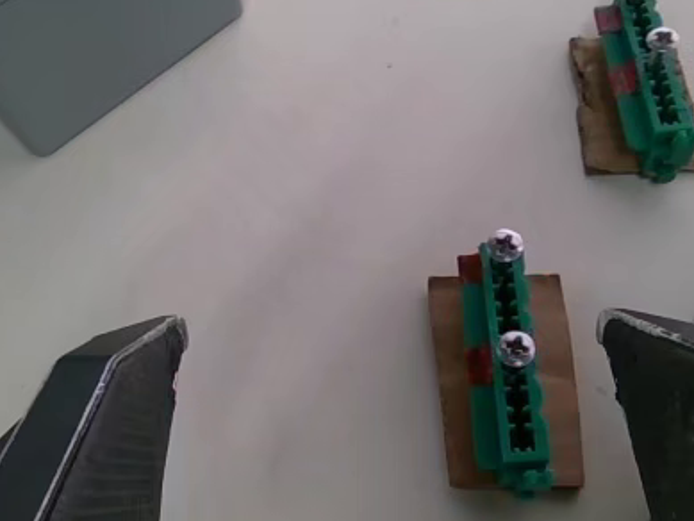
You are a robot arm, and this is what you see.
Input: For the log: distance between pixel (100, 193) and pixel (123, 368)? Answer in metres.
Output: Approximately 0.110 metres.
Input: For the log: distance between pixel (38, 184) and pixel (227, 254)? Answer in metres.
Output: Approximately 0.056 metres.
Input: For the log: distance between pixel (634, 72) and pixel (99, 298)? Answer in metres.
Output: Approximately 0.136 metres.
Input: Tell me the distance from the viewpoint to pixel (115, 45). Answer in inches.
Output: That's 6.8 inches.
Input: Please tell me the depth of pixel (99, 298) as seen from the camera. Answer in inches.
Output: The depth is 6.4 inches.
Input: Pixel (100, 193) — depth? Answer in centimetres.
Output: It's about 17.6 centimetres away.
